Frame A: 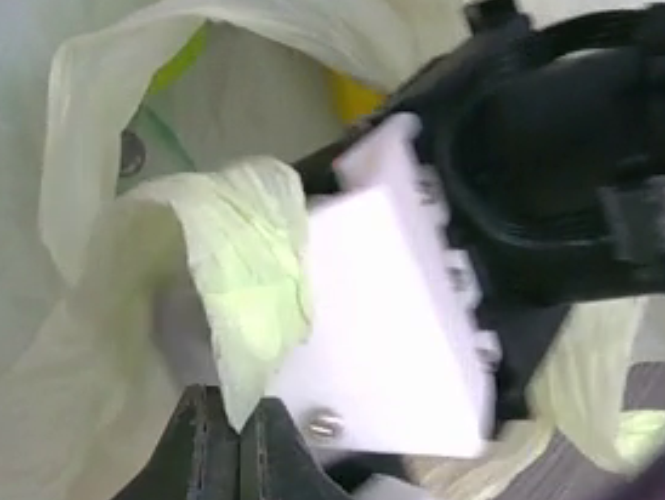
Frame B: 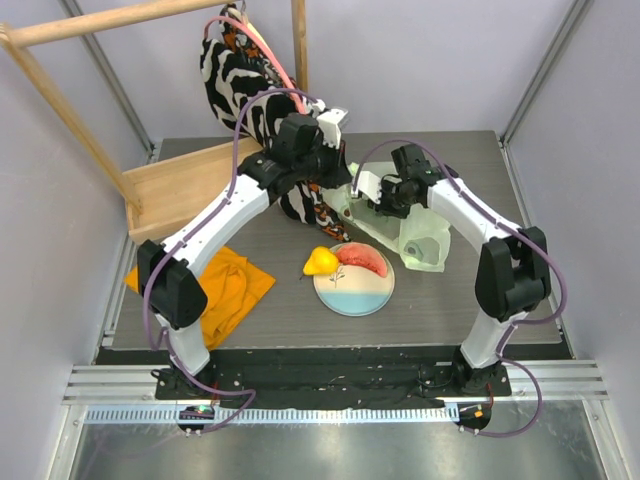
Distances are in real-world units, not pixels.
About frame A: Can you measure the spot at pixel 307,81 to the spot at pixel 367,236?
About 0.297 metres.
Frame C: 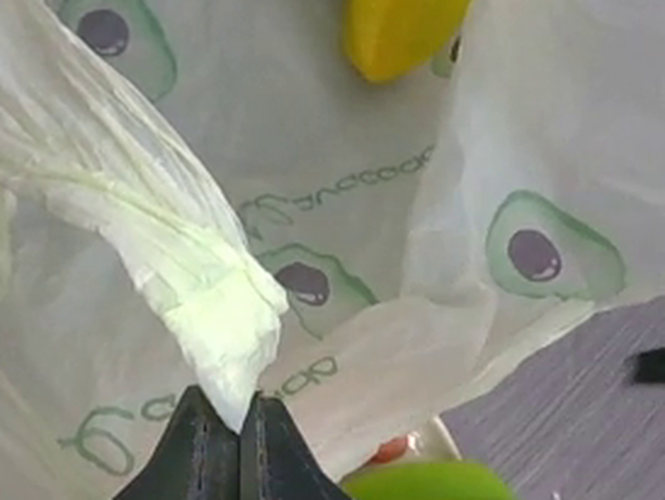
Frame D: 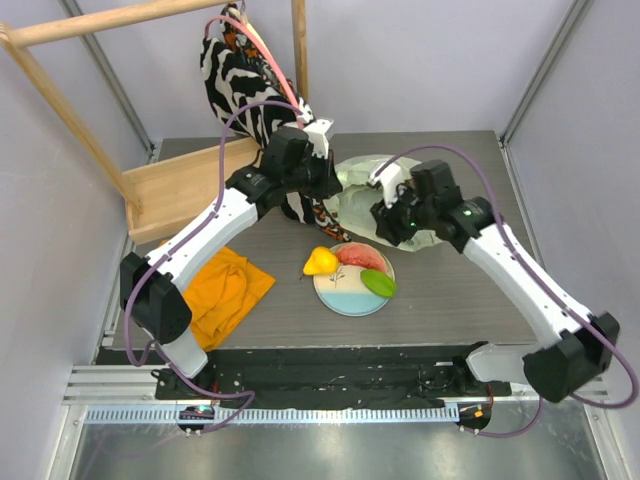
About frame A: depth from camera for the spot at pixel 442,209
About 0.203 metres.
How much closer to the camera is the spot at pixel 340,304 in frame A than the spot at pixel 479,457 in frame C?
0.287 metres.
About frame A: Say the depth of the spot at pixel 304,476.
About 0.106 metres.
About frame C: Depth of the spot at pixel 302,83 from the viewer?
About 0.445 metres.
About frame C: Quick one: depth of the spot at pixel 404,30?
About 0.438 metres.
